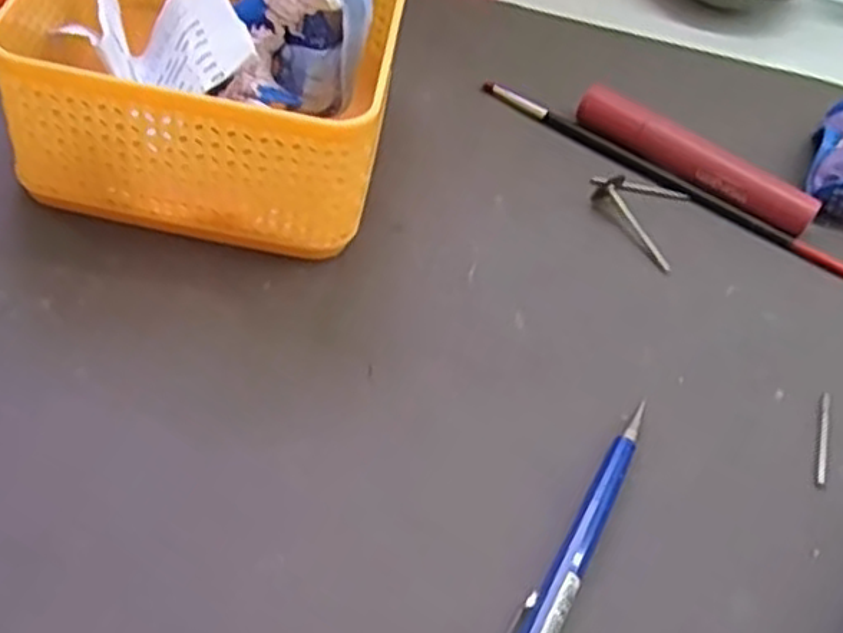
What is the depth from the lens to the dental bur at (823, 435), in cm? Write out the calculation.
Edges: (825, 392), (820, 489)
True span across the line of sight ≈ 3.3 cm
Span in pixels = √((825 − 820)² + (489 − 392)²) = 97 px
Focal length ≈ 880 px
Distance = focal length × true span / span in pixels = 880 × 3.3 / 97 = 29.9 cm
